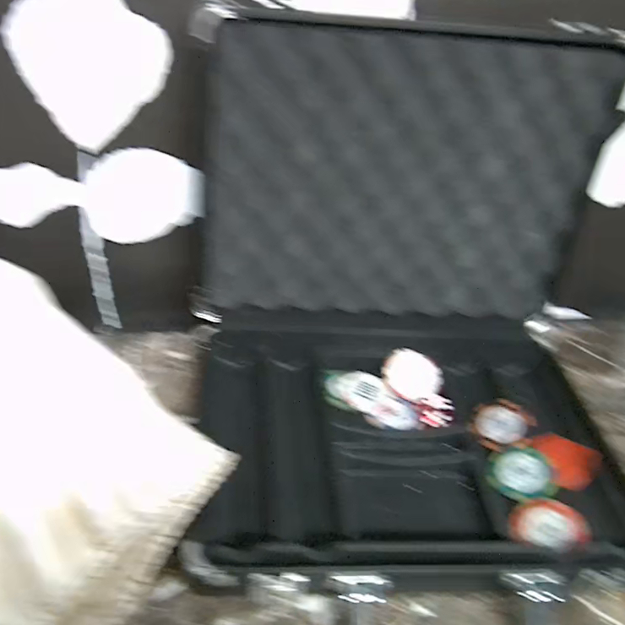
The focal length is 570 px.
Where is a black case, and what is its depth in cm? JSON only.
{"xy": [403, 155], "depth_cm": 40.9}
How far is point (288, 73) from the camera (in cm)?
37.6
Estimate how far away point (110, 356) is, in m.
0.37
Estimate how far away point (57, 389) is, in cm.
35.1
